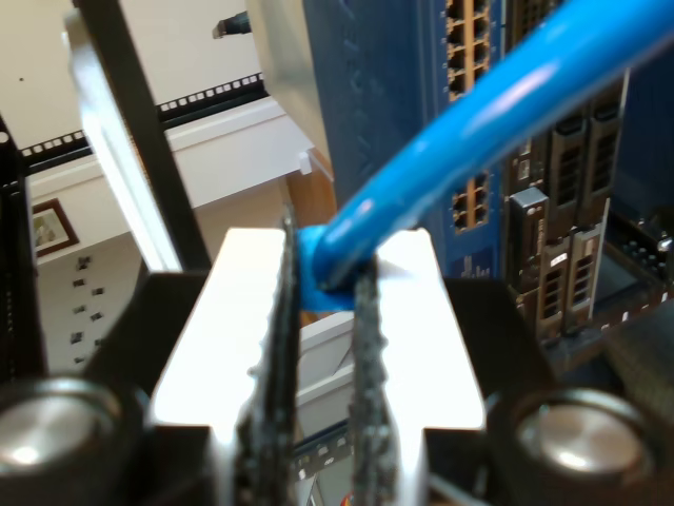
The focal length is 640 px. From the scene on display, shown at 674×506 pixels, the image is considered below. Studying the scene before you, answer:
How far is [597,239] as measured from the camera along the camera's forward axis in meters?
0.50

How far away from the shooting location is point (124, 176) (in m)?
0.36

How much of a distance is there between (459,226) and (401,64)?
0.382ft

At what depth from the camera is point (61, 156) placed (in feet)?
2.92

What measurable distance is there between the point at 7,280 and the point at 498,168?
504 millimetres

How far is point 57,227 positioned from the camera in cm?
366.6

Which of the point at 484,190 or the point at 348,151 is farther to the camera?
the point at 348,151

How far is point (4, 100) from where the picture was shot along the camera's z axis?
3.09m

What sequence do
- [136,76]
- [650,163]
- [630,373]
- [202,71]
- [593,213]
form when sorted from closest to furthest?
[136,76] < [593,213] < [650,163] < [630,373] < [202,71]

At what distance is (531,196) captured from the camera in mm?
444

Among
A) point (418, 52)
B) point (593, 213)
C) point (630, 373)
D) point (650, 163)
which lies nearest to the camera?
point (418, 52)

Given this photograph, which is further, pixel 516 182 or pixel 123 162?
pixel 516 182

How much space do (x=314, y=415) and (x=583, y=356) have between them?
3.39m

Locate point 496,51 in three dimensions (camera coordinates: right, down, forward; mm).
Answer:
(88, -116, 376)

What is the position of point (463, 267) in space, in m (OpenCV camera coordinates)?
(0.086, 0.012, 0.463)

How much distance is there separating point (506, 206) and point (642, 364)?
2.494ft

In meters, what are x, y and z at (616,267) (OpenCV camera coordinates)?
(0.276, 0.017, 0.655)

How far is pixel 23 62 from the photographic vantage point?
305.7cm

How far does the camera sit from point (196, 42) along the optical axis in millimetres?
3555

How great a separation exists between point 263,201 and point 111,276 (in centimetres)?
107.4

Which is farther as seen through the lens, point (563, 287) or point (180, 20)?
point (180, 20)

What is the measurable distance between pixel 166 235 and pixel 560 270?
300 millimetres

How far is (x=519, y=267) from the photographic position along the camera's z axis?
472 millimetres
